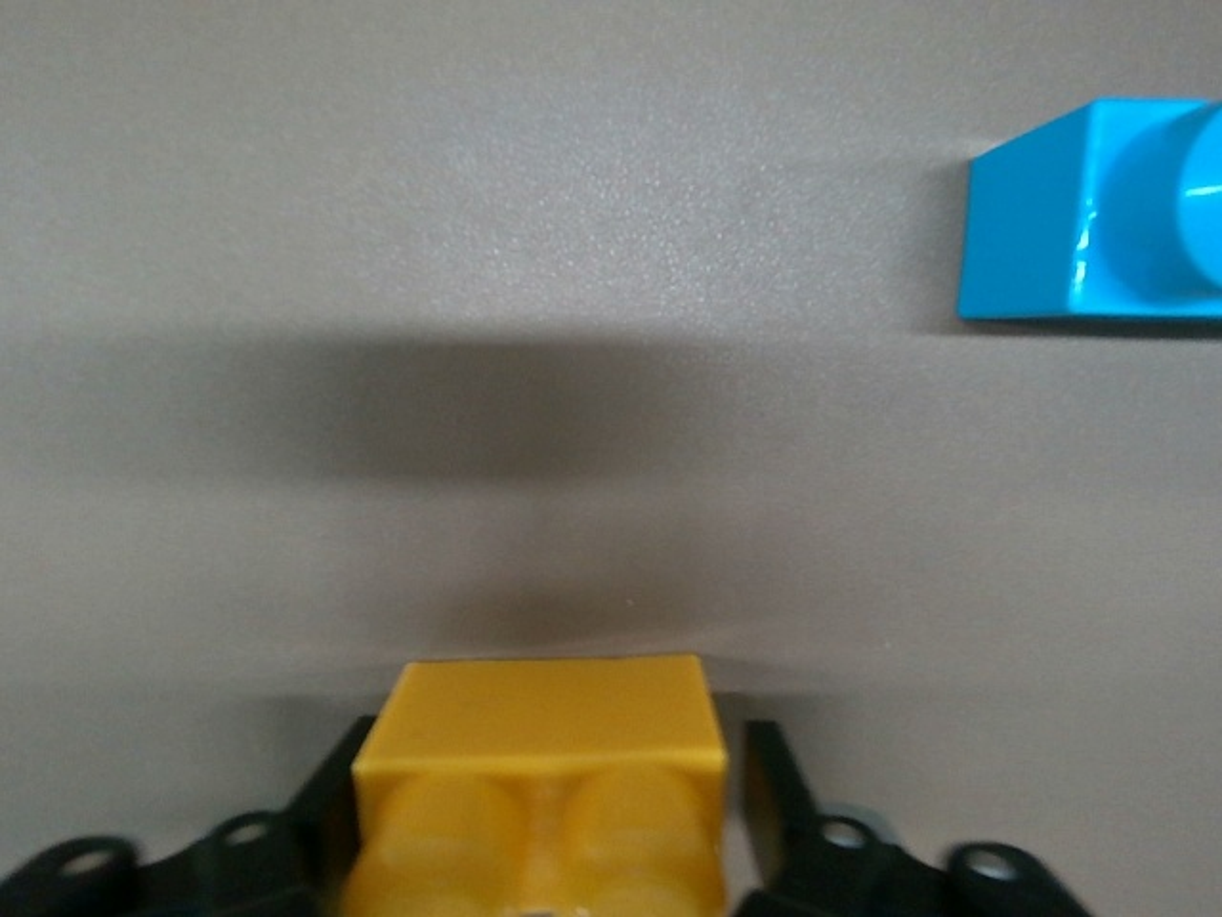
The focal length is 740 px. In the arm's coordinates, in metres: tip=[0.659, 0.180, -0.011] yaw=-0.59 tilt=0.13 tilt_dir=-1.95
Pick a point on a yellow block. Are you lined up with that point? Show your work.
Yellow block: pixel (543, 791)
Going straight down, the gripper lands at: (570, 746)
Offset right in the image: about -0.003 m
Offset up in the image: about 0.019 m, after correcting for the viewing angle (in raw pixels, the point is below the landing spot)
Image right, in the arm's axes = (cos(yaw), sin(yaw)) = (cos(-0.59), sin(-0.59)) = (0.831, -0.556)
Image up, in the arm's axes = (-sin(yaw), cos(yaw)) = (0.556, 0.831)
Move = offset right * image right + offset up * image up = -0.003 * (0.831, -0.556) + 0.019 * (0.556, 0.831) = (0.008, 0.017) m
Goal = tip + move = (0.659, 0.180) + (0.008, 0.017) = (0.667, 0.197) m
Length of the move = sqrt(0.008^2 + 0.017^2) = 0.019 m
Lined up (within 0.02 m)? 0.019 < 0.02, so yes
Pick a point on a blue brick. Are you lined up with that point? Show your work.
Blue brick: pixel (1096, 213)
Going straight down, the gripper lands at: (570, 746)
Offset right in the image: about 0.081 m
Offset up in the image: about 0.107 m
Image right, in the arm's axes = (cos(yaw), sin(yaw)) = (cos(-0.59), sin(-0.59)) = (0.831, -0.556)
Image up, in the arm's axes = (-sin(yaw), cos(yaw)) = (0.556, 0.831)
Move = offset right * image right + offset up * image up = 0.081 * (0.831, -0.556) + 0.107 * (0.556, 0.831) = (0.127, 0.044) m
Goal = tip + move = (0.659, 0.180) + (0.127, 0.044) = (0.786, 0.224) m
Length of the move = sqrt(0.127^2 + 0.044^2) = 0.134 m
Lined up (within 0.02 m)? 0.134 >= 0.02, so no
